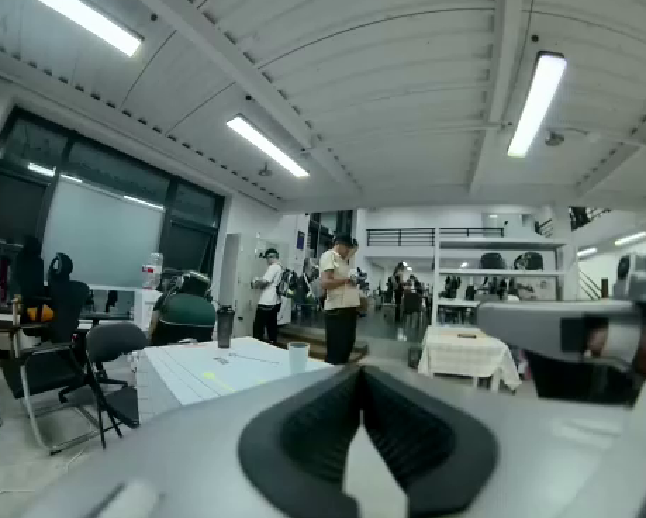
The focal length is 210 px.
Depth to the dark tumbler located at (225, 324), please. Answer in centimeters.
102.3 cm
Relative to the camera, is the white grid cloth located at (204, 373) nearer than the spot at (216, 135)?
Yes
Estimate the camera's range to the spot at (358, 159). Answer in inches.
112.2 in
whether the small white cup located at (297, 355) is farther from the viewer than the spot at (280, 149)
No
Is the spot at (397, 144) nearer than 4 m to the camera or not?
Yes
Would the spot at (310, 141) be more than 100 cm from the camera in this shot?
Yes
